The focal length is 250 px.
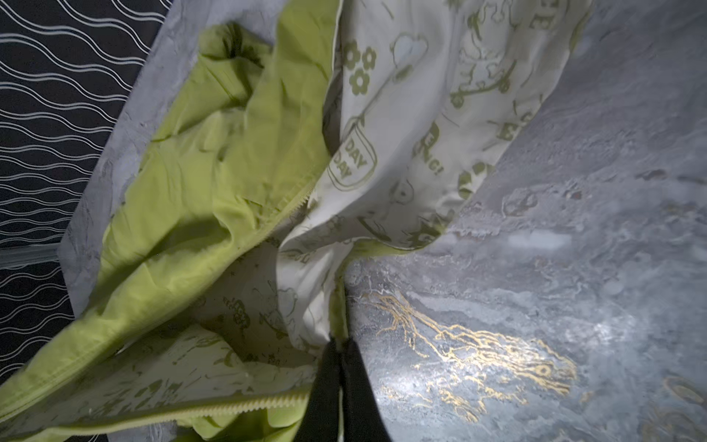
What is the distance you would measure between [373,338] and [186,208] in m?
0.247

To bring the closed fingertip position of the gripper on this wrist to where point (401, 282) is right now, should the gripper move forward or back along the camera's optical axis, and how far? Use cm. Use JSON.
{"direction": "forward", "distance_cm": 11.9}

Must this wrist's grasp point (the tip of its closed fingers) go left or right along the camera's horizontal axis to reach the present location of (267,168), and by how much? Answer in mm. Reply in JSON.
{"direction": "left", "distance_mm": 56}

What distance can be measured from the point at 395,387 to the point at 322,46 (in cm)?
26.9

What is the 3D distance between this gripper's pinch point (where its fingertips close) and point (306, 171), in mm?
134

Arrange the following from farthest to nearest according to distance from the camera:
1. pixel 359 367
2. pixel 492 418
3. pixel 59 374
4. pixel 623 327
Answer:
pixel 59 374 > pixel 492 418 > pixel 623 327 > pixel 359 367

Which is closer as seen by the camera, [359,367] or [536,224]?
[359,367]

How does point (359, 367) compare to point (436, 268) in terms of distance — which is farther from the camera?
point (436, 268)

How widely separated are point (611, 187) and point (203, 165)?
0.312m

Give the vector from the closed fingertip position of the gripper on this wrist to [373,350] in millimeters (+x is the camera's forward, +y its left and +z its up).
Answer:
(136, -31, -68)

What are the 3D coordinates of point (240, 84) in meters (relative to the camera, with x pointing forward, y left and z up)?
(0.231, 0.093, 0.113)

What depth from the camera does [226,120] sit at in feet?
0.754

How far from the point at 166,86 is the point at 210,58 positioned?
193 mm

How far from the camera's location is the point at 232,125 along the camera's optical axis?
0.225m

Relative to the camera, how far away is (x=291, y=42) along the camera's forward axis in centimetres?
17.6

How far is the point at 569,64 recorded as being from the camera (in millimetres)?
153

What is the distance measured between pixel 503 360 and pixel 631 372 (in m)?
0.065

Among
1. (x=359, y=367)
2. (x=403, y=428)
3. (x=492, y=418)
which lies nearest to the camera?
(x=359, y=367)

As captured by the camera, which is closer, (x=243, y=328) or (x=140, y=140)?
(x=243, y=328)

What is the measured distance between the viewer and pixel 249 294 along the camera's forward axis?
29.9 centimetres

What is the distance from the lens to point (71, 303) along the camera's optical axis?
24.43 inches

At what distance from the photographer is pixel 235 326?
1.021 feet

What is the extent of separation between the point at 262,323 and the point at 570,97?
329mm

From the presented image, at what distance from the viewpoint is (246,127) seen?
18.4 centimetres

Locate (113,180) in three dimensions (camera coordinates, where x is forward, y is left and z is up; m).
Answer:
(0.468, 0.431, 0.060)

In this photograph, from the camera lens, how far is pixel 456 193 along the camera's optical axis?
0.561ft

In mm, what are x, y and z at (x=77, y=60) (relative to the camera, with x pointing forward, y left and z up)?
(384, 409, 224)
